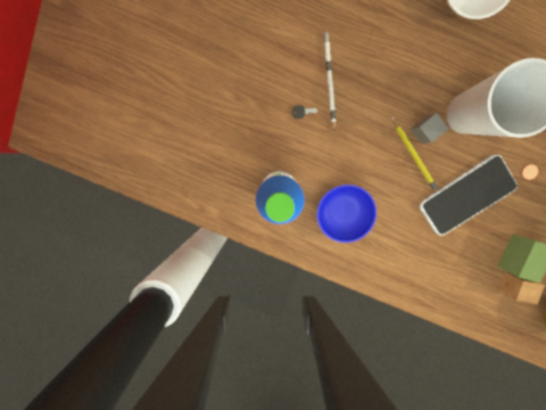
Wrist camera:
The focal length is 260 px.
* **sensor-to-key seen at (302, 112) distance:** 16.3in
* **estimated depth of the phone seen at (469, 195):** 16.8in
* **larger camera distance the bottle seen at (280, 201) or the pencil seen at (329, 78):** the pencil
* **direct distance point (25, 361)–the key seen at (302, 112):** 87.7in
